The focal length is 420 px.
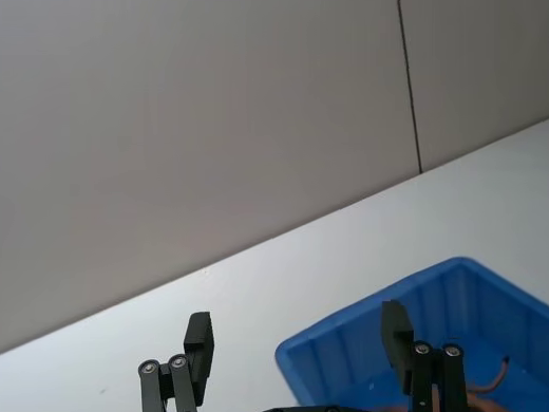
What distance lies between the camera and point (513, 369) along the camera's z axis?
0.323 m

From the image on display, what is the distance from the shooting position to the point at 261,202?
1.900ft

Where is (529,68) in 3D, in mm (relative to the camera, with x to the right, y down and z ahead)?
(426, -230, 676)

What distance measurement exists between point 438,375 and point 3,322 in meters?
0.521

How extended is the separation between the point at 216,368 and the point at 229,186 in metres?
0.234

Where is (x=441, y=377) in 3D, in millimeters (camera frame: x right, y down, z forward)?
(59, 61, 151)

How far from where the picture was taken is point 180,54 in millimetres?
474

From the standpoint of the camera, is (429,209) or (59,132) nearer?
(59,132)

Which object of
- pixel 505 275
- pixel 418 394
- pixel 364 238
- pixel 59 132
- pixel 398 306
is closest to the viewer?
pixel 418 394

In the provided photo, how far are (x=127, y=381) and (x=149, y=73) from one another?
0.328 m

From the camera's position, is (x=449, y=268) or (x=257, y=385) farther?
(x=257, y=385)

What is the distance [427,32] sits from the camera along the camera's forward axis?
0.585 metres

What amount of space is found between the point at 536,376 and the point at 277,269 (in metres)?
0.290

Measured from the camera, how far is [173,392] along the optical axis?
0.519 ft

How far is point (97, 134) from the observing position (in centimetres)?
46.9

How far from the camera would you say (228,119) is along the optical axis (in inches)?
20.55

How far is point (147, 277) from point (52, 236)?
12.8 centimetres

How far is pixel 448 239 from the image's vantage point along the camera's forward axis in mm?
495

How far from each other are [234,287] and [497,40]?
550 mm

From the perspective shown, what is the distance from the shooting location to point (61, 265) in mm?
503

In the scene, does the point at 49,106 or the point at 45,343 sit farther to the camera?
the point at 45,343

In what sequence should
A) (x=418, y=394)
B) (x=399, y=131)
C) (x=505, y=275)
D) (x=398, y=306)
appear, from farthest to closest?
(x=399, y=131)
(x=505, y=275)
(x=398, y=306)
(x=418, y=394)

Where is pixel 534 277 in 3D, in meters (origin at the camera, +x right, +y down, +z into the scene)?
(0.254, 0.069, 0.407)
